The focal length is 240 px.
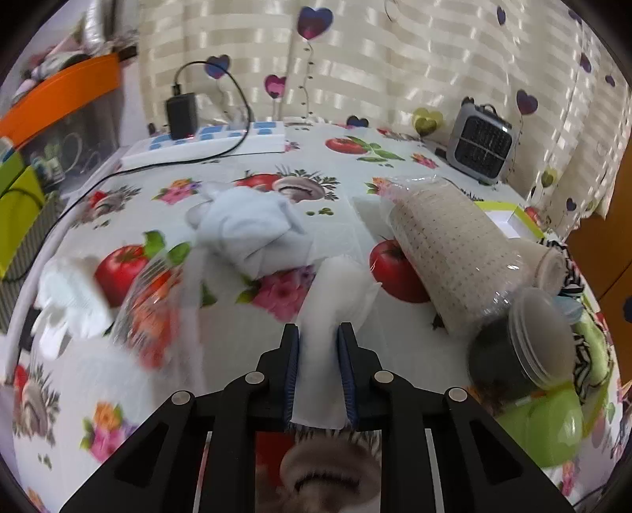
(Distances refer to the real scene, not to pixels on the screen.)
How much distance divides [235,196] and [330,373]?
0.404ft

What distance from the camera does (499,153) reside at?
302 millimetres

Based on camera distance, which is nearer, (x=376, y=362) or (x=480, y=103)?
(x=376, y=362)

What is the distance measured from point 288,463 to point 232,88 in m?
0.492

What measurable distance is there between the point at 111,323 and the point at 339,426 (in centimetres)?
17.1

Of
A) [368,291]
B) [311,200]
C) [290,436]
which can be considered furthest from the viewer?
[311,200]

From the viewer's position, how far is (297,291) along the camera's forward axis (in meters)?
0.170

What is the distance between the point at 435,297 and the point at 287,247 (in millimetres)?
107

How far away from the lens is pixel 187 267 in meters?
0.128

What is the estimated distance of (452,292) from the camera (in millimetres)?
135

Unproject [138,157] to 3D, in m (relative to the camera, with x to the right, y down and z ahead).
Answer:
(-0.259, -0.162, 0.258)

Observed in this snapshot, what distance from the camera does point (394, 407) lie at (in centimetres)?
6.1

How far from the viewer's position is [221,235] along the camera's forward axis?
148 millimetres

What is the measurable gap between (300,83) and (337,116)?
0.103m

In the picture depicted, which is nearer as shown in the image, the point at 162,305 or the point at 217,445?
the point at 217,445

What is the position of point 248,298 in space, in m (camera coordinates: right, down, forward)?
(-0.046, 0.021, 0.161)

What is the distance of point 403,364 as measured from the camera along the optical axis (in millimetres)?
141

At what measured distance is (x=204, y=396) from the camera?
7.1 centimetres

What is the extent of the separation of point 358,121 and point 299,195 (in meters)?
0.296

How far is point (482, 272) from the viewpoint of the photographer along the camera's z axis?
0.123 m

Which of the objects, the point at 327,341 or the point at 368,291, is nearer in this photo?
the point at 327,341

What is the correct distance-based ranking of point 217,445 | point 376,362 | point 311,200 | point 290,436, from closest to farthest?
point 217,445, point 376,362, point 290,436, point 311,200

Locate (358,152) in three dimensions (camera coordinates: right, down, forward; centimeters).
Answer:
(6.6, -17.8, 34.1)
